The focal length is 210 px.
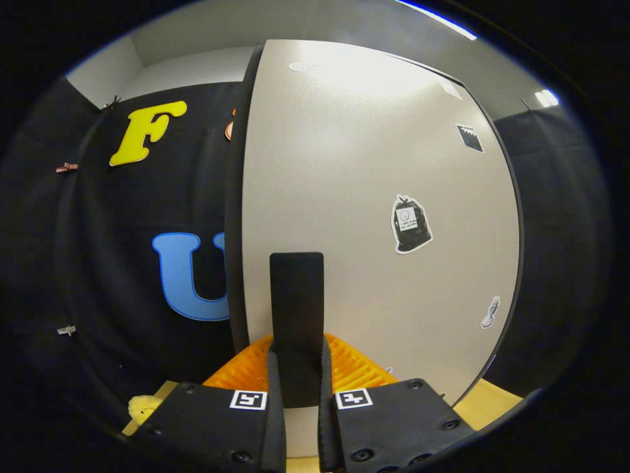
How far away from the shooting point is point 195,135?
1.774 ft

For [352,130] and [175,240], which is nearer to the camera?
[352,130]

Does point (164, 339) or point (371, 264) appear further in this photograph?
point (164, 339)

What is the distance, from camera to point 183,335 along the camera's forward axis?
1.544 ft

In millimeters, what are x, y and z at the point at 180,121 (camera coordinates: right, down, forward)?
(-442, -455, 520)

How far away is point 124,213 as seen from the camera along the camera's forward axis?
460 mm

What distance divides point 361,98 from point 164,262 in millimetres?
613

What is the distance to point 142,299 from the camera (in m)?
0.448

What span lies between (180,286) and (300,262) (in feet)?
1.739

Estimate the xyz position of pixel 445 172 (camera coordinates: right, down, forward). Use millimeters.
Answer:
(142, -81, 193)

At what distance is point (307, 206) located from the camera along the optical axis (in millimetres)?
165

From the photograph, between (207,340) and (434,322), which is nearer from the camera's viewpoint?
(434,322)

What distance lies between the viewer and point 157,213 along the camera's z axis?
1.639 feet

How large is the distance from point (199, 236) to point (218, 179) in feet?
0.642

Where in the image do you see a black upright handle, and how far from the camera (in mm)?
(296, 295), 123 mm

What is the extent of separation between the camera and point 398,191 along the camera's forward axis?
0.181 metres

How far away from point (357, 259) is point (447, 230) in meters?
0.106

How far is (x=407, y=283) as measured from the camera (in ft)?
0.587
